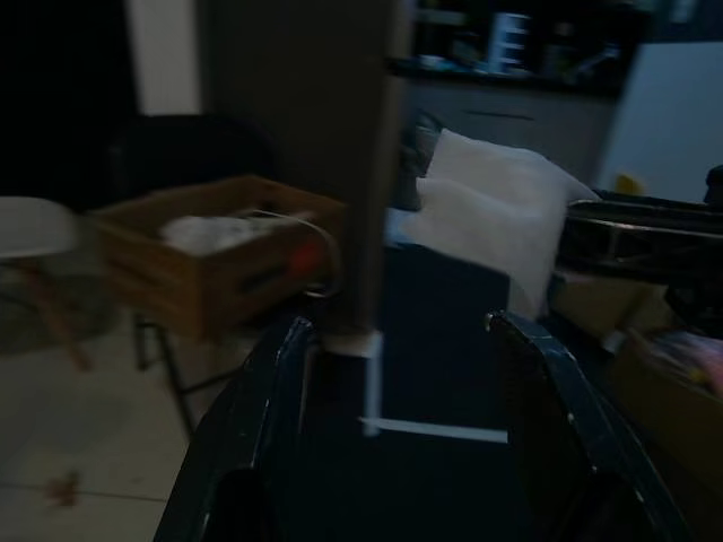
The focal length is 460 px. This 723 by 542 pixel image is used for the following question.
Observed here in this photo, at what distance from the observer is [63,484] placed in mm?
958

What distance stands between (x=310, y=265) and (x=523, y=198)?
887 millimetres

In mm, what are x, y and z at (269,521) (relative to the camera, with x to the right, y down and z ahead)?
(-15, 38, 70)

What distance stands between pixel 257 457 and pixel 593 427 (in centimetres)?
5.1

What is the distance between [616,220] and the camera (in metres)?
0.158

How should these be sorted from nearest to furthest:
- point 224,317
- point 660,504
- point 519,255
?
point 660,504 → point 519,255 → point 224,317

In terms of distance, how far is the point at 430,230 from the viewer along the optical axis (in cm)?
17.3

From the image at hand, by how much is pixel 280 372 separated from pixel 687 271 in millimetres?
145

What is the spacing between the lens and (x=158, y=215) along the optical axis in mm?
989

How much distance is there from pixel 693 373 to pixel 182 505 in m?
1.173

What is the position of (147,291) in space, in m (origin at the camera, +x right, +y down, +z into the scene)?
(-0.430, 0.045, 0.894)

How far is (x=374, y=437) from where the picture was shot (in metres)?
1.173

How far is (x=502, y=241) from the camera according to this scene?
158mm

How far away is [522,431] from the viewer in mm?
88

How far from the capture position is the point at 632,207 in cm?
15.9

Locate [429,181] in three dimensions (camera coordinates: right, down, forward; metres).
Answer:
(0.024, -0.034, 0.176)

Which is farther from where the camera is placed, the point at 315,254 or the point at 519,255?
the point at 315,254

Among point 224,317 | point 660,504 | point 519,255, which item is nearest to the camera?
point 660,504

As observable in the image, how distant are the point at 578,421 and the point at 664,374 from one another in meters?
1.132

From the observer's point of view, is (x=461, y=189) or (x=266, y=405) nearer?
(x=266, y=405)

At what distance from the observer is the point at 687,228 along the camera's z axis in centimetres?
15.3

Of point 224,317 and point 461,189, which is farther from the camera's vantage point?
point 224,317

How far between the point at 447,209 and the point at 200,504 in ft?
0.431
